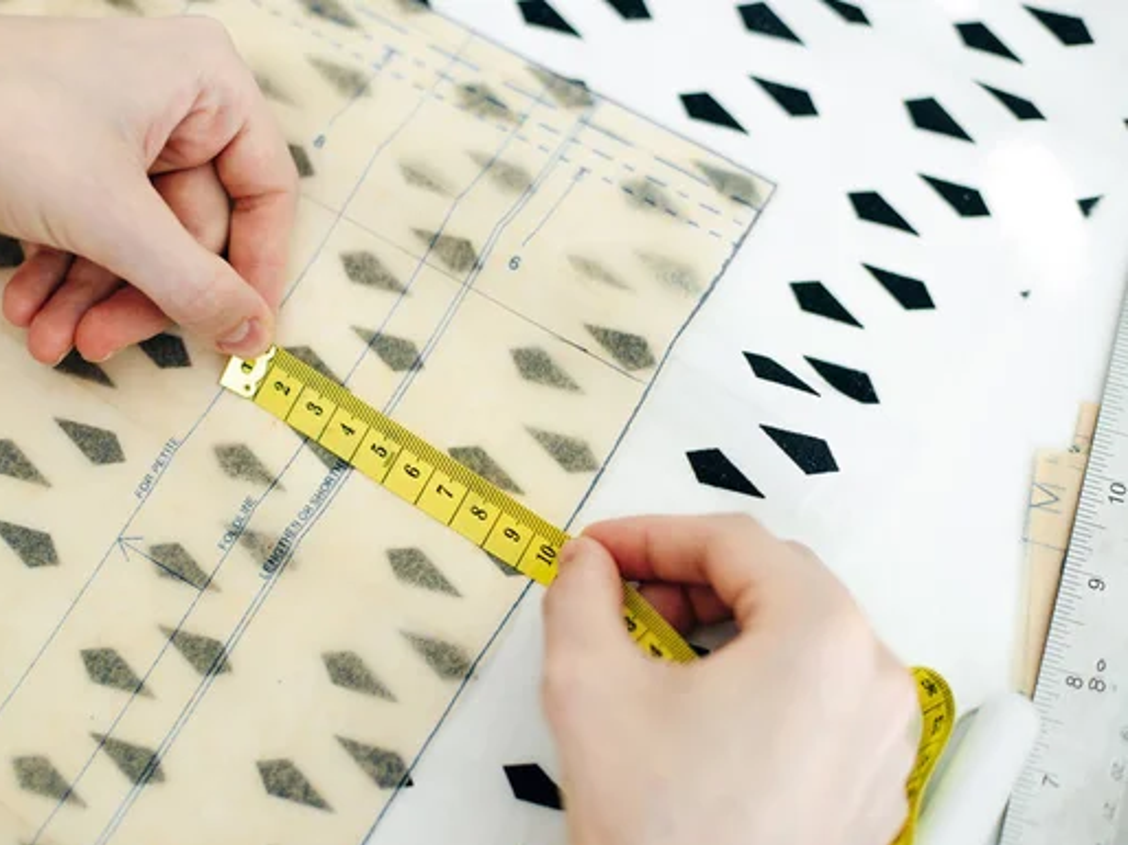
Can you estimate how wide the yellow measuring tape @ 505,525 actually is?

Approximately 13 millimetres

